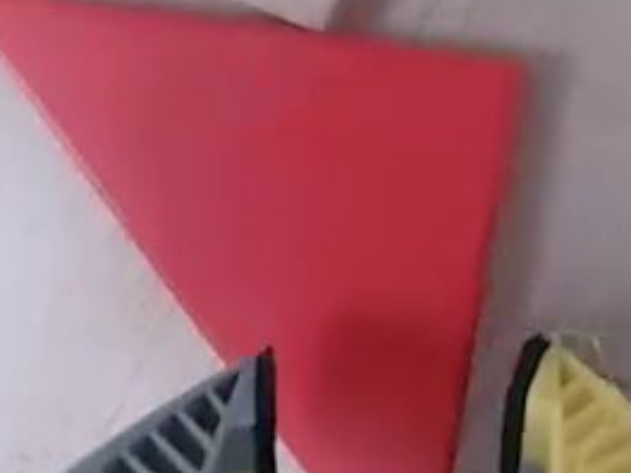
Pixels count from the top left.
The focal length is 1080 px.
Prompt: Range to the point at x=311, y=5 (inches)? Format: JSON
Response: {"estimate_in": 5.3}

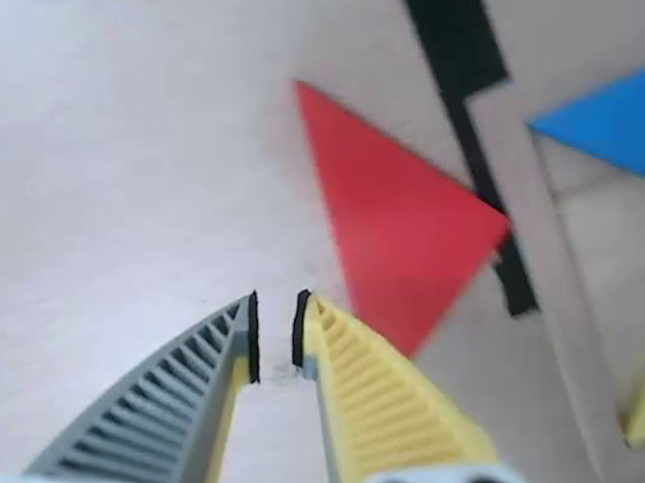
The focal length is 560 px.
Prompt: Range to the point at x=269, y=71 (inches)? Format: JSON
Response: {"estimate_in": 5.7}

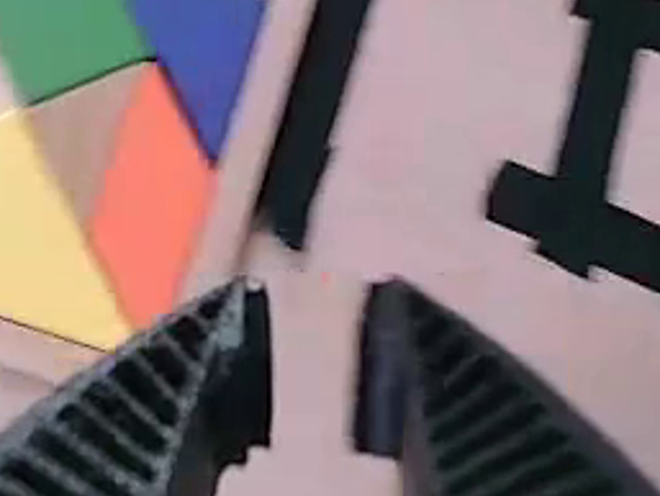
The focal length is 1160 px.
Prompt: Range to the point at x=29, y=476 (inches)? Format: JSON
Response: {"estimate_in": 3.9}

